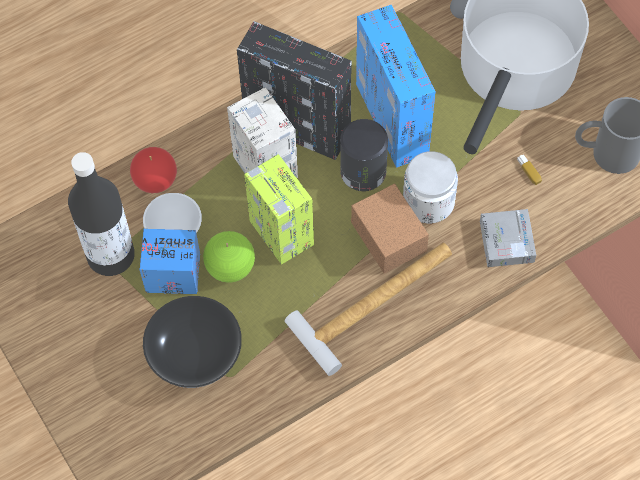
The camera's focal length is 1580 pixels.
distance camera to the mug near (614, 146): 2.46 m
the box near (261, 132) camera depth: 2.39 m
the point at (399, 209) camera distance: 2.44 m
